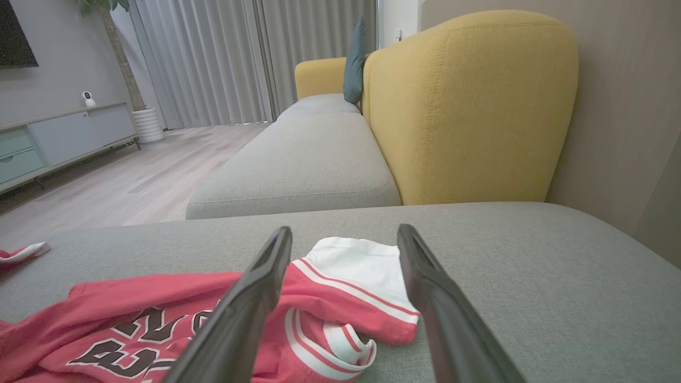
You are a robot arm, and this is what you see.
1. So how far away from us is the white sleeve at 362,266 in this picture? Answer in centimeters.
31.7 cm
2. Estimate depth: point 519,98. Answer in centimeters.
47.2 cm
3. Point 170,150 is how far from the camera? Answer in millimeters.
2622 mm
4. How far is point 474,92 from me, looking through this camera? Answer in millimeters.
473 mm
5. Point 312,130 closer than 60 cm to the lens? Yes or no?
no
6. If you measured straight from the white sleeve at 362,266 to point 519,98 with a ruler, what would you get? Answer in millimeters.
438 mm
